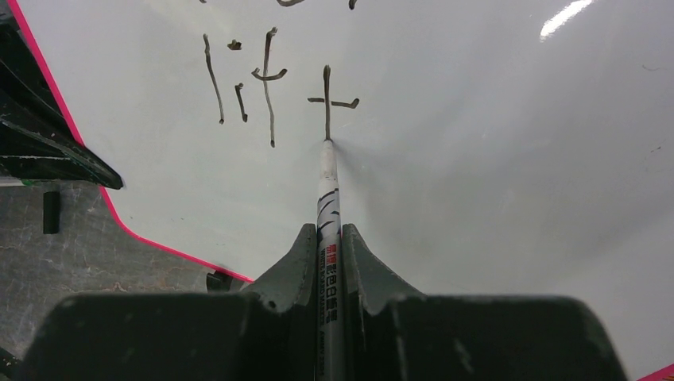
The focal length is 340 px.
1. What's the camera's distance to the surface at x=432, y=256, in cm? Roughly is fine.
21 cm
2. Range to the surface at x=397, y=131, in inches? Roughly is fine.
6 in
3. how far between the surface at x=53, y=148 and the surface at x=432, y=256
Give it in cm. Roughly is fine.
27 cm
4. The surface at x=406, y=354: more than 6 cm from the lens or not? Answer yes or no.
no
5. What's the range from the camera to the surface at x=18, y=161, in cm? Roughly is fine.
25 cm
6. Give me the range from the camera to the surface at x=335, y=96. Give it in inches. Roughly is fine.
6 in
